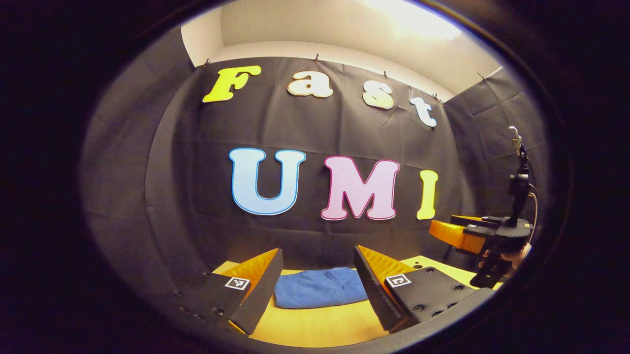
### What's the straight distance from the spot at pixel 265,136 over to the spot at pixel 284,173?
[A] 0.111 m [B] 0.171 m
[B]

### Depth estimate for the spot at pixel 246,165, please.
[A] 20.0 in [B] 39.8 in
[A]

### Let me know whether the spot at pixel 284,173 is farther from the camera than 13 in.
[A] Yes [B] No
[A]

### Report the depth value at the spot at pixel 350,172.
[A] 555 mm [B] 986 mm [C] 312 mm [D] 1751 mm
[A]

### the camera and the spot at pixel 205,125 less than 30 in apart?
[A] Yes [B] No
[A]

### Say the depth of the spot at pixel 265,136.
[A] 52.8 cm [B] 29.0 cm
[A]

